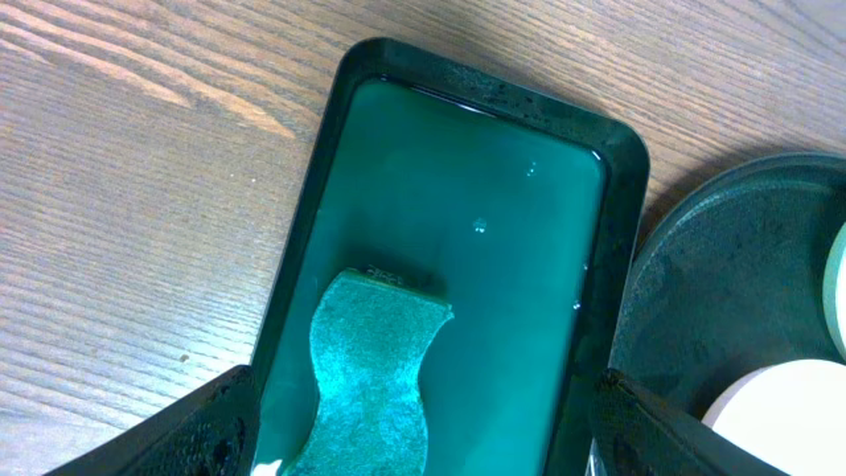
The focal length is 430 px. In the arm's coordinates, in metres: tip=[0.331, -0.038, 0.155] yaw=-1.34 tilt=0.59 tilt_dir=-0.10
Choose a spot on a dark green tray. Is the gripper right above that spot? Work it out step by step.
Dark green tray: pixel (372, 233)
Spot straight below the gripper: (370, 327)
Gap right in the picture ≈ 0.003 m
Gap up in the picture ≈ 0.053 m
Picture right, in the arm's axes = (cos(yaw), sin(yaw)) = (cos(-1.34), sin(-1.34)) = (0.229, -0.973)
Picture up, in the arm's axes = (-sin(yaw), cos(yaw)) = (0.973, 0.229)
Move = gap right × picture right + gap up × picture up = 0.003 × (0.229, -0.973) + 0.053 × (0.973, 0.229) = (0.052, 0.009) m
New position = tip + move = (0.331, -0.038) + (0.052, 0.009) = (0.383, -0.029) m
Length of the move = √(0.052² + 0.009²) = 0.053 m
Lined up (within 0.02 m)? 0.053 ≥ 0.02, so no
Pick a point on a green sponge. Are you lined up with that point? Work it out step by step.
Green sponge: pixel (377, 321)
Spot straight below the gripper: (370, 327)
Gap right in the picture ≈ 0.005 m
Gap up in the picture ≈ 0.003 m
Picture right, in the arm's axes = (cos(yaw), sin(yaw)) = (cos(-1.34), sin(-1.34)) = (0.229, -0.973)
Picture up, in the arm's axes = (-sin(yaw), cos(yaw)) = (0.973, 0.229)
Move = gap right × picture right + gap up × picture up = 0.005 × (0.229, -0.973) + 0.003 × (0.973, 0.229) = (0.004, -0.004) m
New position = tip + move = (0.331, -0.038) + (0.004, -0.004) = (0.335, -0.042) m
Length of the move = √(0.004² + (-0.004)²) = 0.006 m
Lined up (within 0.02 m)? 0.006 < 0.02, so yes
